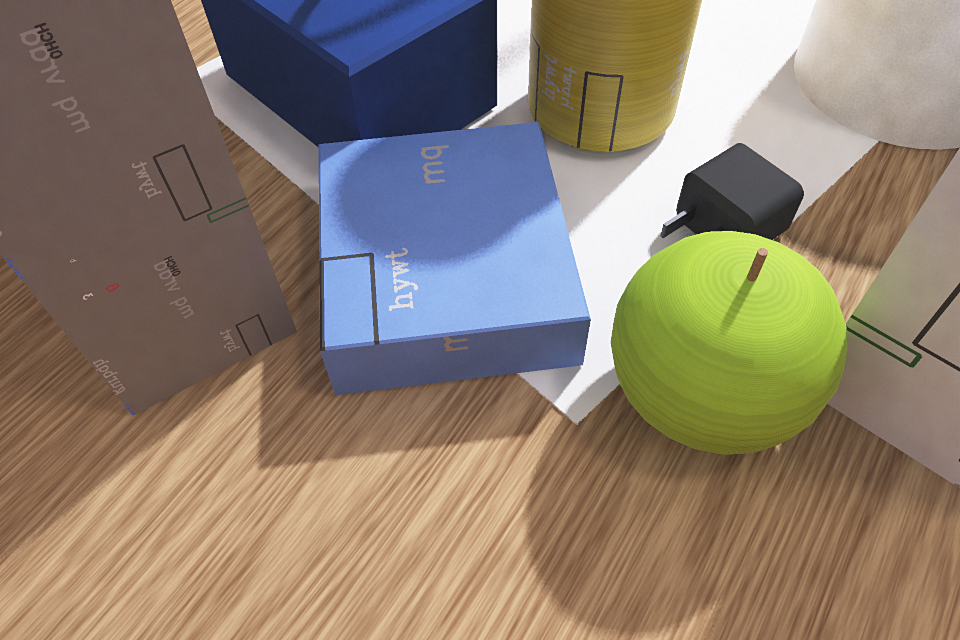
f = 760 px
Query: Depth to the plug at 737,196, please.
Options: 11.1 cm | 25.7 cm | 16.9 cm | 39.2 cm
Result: 25.7 cm
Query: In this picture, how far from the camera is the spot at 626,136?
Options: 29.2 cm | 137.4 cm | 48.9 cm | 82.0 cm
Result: 29.2 cm
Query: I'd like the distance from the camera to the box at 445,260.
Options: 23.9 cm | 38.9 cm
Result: 23.9 cm
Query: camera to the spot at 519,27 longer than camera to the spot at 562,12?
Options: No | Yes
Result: Yes
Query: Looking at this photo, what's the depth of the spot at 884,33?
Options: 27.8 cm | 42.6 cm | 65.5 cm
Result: 27.8 cm
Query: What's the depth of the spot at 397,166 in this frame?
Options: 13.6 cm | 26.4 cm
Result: 26.4 cm
